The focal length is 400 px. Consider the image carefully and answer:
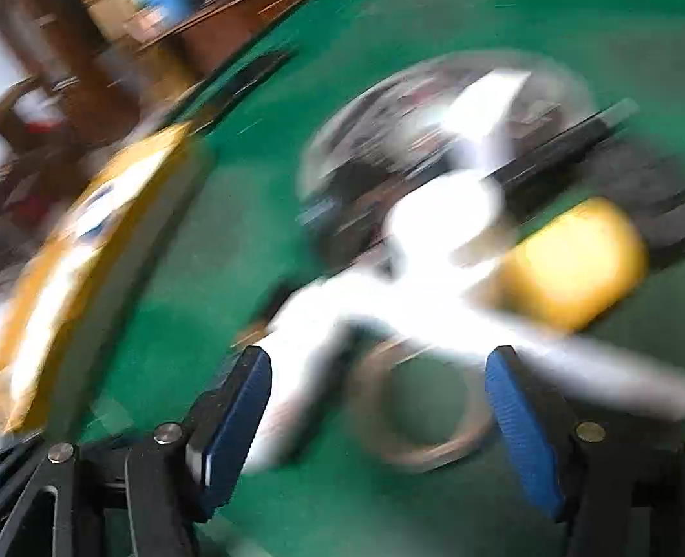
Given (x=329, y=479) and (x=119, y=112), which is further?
(x=119, y=112)

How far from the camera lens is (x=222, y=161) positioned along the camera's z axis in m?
0.335

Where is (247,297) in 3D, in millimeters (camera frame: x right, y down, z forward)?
(-55, 12, 224)

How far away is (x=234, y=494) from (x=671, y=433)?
18.1 cm

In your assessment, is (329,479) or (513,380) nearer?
(513,380)

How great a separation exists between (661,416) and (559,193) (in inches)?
4.45

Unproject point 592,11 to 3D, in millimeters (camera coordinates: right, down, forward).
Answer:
(228, -245, 251)

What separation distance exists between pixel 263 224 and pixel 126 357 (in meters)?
0.135

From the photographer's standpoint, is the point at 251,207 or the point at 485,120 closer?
the point at 485,120

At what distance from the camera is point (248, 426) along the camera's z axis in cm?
9.0

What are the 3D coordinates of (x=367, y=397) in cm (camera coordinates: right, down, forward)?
(0.9, 4.6, 14.9)

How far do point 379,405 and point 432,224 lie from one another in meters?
0.077

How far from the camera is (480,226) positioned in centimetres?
11.1

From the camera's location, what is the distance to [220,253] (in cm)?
25.8

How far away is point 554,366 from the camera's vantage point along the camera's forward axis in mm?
110

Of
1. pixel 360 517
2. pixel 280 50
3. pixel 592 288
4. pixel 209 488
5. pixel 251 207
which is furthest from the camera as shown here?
pixel 280 50

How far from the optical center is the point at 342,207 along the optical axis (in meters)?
0.145

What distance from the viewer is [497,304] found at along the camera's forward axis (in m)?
0.127

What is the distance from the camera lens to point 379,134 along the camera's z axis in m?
0.259

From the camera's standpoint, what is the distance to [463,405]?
142 millimetres

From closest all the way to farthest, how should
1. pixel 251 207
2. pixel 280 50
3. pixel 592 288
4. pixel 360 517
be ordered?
pixel 592 288
pixel 360 517
pixel 251 207
pixel 280 50

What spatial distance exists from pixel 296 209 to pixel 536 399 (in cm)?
19.9

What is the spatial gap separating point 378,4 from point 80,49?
3671 millimetres
